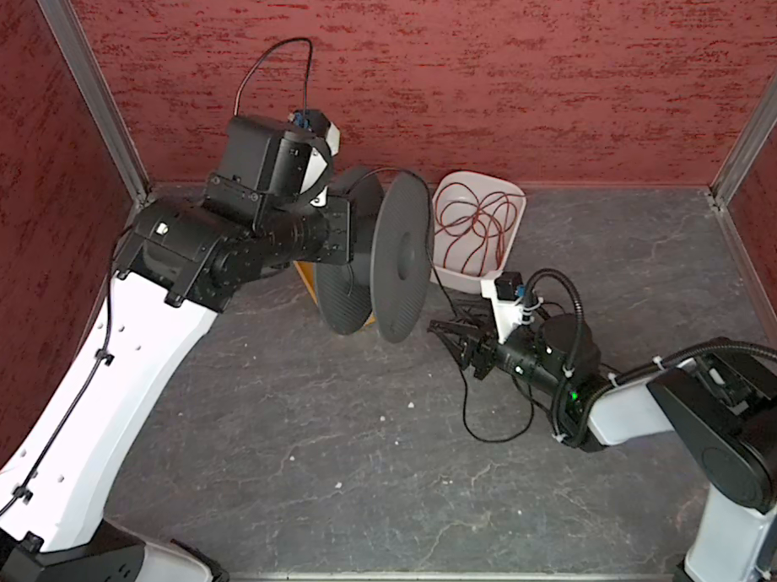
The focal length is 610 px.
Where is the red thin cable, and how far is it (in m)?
(488, 214), 1.178 m
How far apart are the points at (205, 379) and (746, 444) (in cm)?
76.2
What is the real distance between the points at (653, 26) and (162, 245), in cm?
87.7
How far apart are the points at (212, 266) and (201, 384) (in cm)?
60.4
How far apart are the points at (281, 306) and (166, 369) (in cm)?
61.8
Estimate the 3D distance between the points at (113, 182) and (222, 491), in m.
0.655
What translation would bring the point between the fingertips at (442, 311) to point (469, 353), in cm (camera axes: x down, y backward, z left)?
4.9, 6.8, -3.2
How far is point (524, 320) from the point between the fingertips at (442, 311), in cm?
13.1
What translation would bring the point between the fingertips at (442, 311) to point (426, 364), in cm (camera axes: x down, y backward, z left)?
9.8, -10.6, 2.0
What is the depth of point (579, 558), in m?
0.809
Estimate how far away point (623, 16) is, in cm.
97.1
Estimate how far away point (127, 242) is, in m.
0.437
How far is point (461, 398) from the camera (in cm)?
95.3
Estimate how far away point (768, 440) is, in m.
0.503
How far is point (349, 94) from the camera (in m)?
1.097
